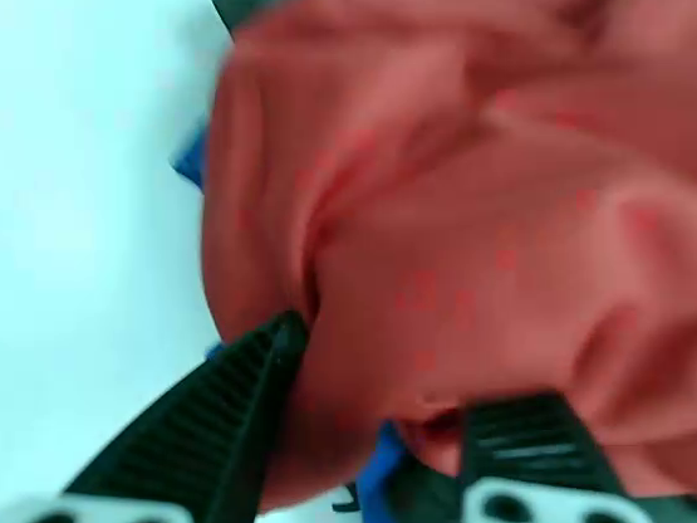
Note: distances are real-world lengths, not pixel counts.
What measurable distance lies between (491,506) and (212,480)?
0.04 m

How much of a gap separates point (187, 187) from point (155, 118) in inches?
1.18

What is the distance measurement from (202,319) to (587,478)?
15.9 cm

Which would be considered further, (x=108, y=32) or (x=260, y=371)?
(x=108, y=32)

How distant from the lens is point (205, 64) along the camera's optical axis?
0.21 meters

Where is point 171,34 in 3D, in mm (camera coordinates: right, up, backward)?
(-68, 87, -215)

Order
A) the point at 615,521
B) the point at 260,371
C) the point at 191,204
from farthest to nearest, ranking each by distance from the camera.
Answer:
1. the point at 191,204
2. the point at 260,371
3. the point at 615,521

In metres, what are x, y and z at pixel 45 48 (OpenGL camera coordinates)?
(-0.121, 0.085, -0.223)

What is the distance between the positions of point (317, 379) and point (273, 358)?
11mm

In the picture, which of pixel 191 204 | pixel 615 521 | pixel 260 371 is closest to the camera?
pixel 615 521

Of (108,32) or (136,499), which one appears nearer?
(136,499)

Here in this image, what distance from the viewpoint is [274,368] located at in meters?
0.11

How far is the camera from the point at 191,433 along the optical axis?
93mm

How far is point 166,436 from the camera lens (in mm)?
91

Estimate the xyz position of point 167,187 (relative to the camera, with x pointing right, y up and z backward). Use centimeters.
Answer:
(-7.0, 2.8, -21.7)

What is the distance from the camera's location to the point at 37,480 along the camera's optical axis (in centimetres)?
22.9

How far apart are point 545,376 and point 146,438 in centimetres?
6.9

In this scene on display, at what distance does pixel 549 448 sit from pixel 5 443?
22.7 centimetres

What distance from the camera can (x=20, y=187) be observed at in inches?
8.91

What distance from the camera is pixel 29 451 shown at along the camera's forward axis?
230mm

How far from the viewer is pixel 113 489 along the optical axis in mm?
81

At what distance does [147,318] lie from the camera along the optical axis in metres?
0.22

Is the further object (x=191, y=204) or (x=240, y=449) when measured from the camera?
(x=191, y=204)
